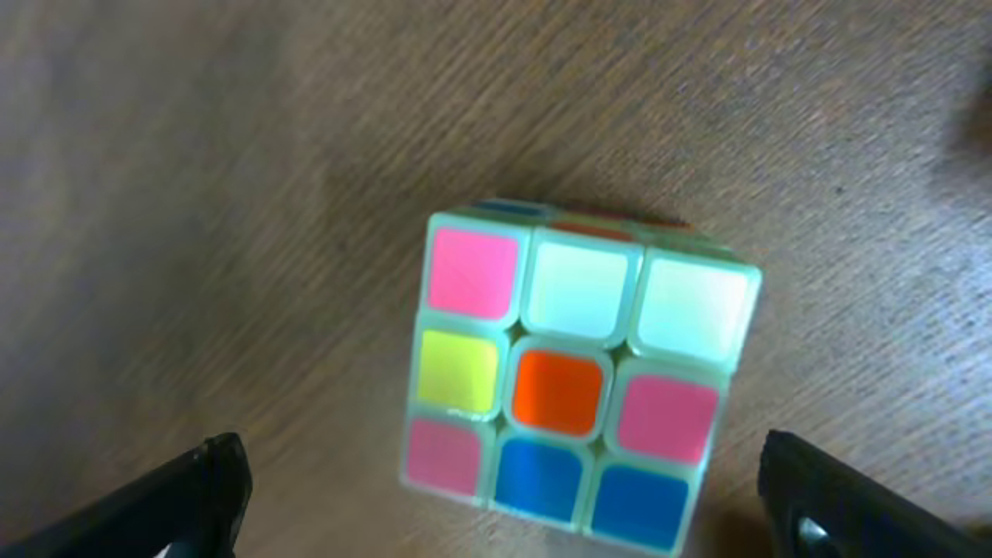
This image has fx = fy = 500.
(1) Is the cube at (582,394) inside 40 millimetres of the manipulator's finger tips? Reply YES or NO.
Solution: YES
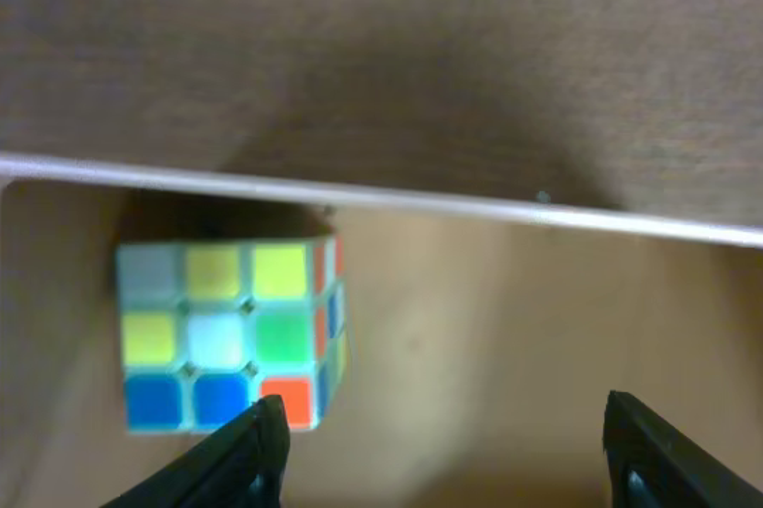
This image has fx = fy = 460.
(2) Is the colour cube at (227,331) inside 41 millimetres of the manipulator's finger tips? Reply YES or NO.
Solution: NO
